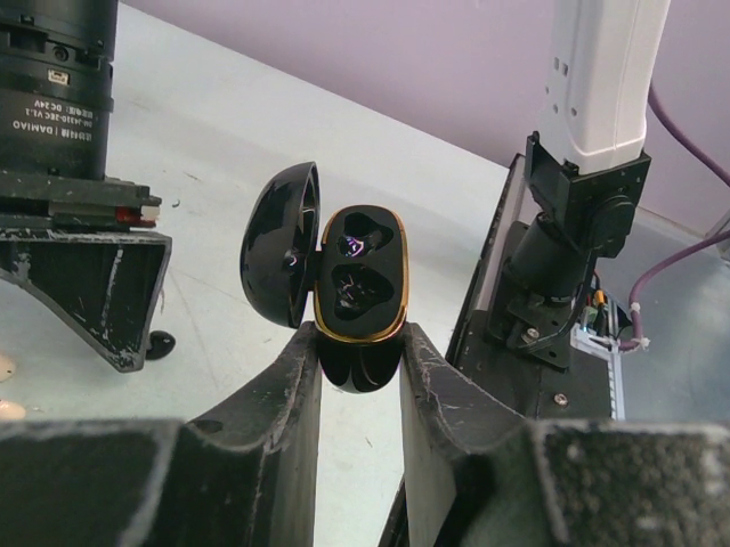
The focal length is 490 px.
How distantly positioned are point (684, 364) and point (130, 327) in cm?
45.0

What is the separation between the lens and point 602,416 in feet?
1.157

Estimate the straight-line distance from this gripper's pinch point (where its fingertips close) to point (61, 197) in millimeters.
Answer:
150

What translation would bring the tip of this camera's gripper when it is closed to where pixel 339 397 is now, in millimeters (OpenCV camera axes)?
(-17, 60, 162)

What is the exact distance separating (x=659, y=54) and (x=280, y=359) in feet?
2.153

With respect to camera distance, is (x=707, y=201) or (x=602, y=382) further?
(x=707, y=201)

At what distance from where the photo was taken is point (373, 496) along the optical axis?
26.7cm

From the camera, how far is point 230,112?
56.7 centimetres

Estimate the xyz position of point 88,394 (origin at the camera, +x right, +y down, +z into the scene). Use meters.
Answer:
(-0.150, 0.066, 0.267)

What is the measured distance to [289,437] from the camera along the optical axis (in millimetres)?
73

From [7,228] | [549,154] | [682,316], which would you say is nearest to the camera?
[7,228]

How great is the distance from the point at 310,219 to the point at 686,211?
709 millimetres

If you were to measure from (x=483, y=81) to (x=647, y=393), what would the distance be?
1.502ft

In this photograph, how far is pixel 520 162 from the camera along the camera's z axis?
27.02 inches

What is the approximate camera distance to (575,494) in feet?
0.107

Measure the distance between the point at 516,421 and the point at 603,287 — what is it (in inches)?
18.42

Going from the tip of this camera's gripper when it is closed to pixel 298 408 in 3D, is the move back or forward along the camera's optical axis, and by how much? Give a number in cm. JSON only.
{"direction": "back", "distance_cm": 6.4}

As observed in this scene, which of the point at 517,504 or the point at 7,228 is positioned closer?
the point at 517,504

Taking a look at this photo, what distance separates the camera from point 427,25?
0.649 meters

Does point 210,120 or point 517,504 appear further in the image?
point 210,120

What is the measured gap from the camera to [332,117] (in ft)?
2.071

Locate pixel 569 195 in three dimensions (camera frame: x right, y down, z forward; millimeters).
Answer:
(144, -55, 340)

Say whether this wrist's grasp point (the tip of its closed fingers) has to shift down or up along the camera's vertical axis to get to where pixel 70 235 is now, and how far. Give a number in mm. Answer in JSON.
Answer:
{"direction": "up", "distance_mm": 34}

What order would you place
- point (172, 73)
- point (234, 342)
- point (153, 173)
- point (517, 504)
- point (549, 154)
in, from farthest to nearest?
point (172, 73), point (153, 173), point (549, 154), point (234, 342), point (517, 504)

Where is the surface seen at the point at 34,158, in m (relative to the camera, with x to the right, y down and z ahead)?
(-0.139, -0.048, 0.208)

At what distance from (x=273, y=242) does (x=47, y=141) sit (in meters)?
0.155

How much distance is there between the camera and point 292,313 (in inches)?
4.59
